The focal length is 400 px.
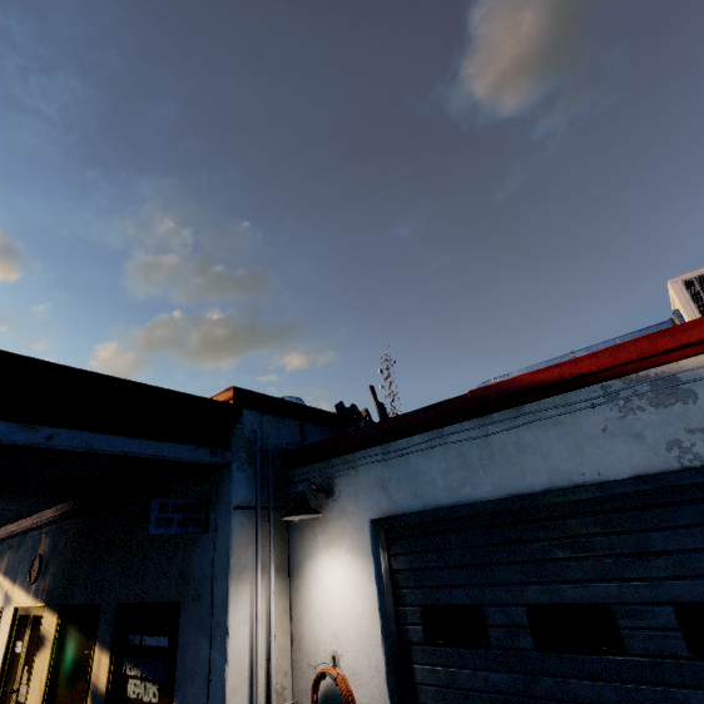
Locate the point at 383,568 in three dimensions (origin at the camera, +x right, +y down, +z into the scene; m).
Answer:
(0.35, 2.41, 4.42)

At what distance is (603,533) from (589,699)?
4.05 feet

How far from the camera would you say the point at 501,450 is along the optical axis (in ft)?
12.7

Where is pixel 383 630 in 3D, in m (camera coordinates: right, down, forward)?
(0.33, 2.90, 4.12)

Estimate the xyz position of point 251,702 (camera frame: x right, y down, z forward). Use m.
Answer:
(-1.07, 3.72, 4.19)

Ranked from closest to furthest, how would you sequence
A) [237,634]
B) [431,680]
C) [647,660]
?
[647,660] < [431,680] < [237,634]

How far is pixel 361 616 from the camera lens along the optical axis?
14.1 ft

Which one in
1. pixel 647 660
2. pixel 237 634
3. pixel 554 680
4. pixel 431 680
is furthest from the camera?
pixel 237 634

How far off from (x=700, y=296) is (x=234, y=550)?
5.68m

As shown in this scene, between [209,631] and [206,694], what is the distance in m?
0.57

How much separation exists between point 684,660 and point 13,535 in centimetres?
1251

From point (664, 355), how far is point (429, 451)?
228 cm

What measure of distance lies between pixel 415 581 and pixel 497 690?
1093 millimetres

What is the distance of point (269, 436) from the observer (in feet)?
18.7

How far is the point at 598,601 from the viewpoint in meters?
3.21

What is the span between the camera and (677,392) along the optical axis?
316 centimetres

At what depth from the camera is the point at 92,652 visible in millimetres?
5882

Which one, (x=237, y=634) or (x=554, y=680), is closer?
(x=554, y=680)

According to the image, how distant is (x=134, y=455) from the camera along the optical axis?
419cm

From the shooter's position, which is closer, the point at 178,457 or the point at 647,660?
the point at 647,660

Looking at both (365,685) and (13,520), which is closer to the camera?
(365,685)

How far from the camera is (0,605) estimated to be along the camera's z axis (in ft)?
29.9

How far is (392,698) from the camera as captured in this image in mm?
3882
